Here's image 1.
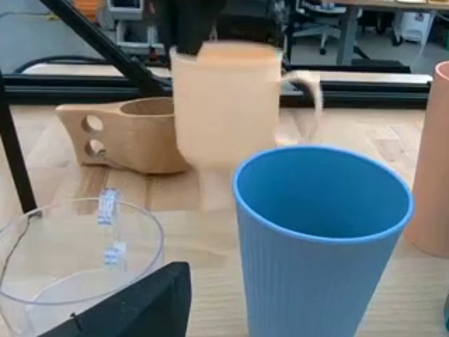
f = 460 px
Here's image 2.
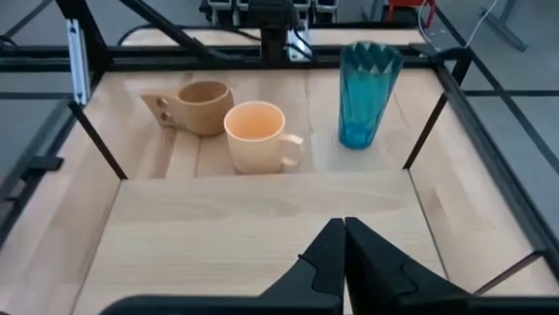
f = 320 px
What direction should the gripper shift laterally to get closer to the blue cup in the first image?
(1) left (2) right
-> 2
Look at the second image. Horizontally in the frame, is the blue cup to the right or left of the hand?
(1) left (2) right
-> 2
